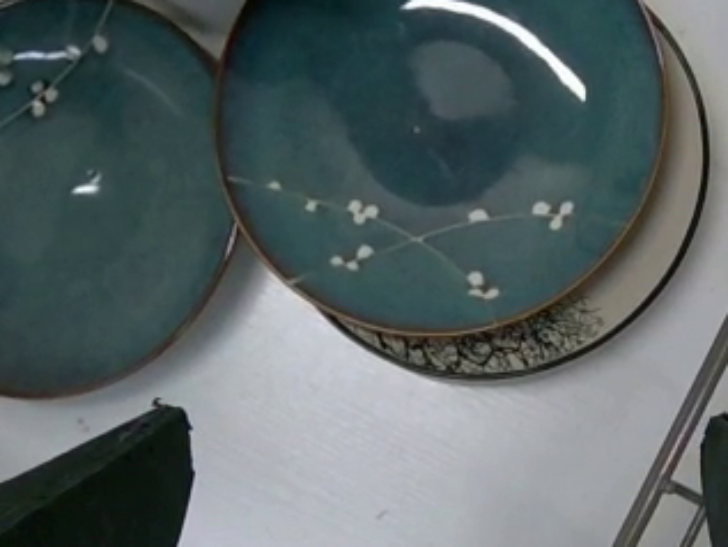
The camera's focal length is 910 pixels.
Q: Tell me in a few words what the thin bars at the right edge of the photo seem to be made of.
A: Grey metal, perhaps steel
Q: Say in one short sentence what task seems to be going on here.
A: A gripper seems to be handling or about to handle plates, perhaps to stack them or put them in a rack.
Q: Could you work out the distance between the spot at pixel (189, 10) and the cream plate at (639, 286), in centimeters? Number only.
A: 28.2
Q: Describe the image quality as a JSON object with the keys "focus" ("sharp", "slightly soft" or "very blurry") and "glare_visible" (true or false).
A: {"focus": "slightly soft", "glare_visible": true}
